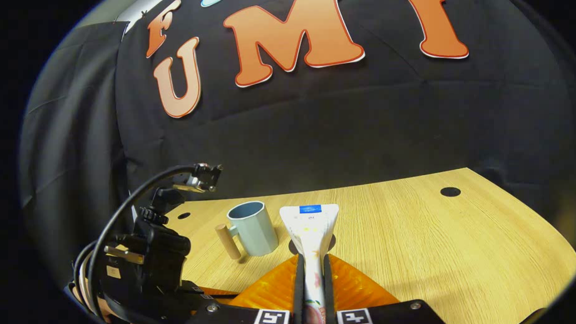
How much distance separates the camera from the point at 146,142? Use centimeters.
73.8 centimetres
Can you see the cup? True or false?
true
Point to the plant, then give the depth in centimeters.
not in view
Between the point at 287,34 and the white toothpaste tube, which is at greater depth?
the point at 287,34
